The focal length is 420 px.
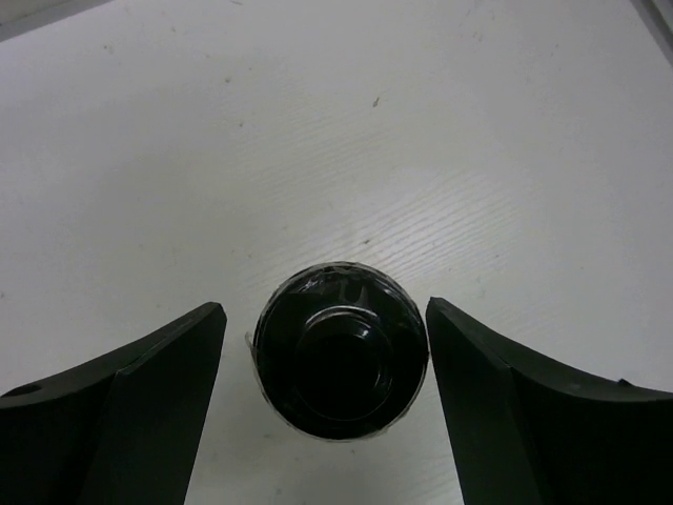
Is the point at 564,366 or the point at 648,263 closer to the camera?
the point at 564,366

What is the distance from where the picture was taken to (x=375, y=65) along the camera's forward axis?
10.59 inches

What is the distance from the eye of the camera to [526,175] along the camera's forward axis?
257 millimetres

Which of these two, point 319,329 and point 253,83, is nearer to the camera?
point 319,329

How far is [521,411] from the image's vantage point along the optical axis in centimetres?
7.2

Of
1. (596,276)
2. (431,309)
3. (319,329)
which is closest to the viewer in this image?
(319,329)

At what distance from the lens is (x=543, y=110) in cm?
26.4

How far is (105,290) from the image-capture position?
9.55 inches

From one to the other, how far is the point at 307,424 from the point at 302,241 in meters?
0.136

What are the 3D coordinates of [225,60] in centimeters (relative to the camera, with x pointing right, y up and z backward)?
(-7.4, 12.8, -26.9)

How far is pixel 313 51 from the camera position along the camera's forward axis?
0.887ft

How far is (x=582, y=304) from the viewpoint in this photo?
0.797 ft

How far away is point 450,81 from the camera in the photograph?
0.267 m

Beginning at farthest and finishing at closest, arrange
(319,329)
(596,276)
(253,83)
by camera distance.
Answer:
(253,83) → (596,276) → (319,329)

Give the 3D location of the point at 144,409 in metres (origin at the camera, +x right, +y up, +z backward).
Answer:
(-0.042, -0.033, -0.089)

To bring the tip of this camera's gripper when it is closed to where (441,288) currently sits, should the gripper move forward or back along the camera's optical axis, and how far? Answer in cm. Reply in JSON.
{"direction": "forward", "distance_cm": 9.5}

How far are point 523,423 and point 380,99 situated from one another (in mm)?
233

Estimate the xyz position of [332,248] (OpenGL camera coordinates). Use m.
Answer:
(-0.003, 0.004, -0.248)

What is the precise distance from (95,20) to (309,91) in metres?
0.153

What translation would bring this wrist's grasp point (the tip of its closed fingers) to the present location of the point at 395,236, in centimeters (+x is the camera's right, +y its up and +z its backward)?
(4.0, 3.1, -10.0)

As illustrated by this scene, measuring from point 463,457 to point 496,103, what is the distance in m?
0.229

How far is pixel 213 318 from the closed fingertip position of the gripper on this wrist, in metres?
0.038

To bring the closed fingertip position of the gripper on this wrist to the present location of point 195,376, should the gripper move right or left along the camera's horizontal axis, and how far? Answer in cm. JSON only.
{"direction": "left", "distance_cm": 3.7}

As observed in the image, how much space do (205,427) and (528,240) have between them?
21.8cm

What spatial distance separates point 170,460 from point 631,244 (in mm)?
271

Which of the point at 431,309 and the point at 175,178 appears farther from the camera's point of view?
the point at 175,178

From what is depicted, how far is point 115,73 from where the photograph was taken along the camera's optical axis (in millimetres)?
267
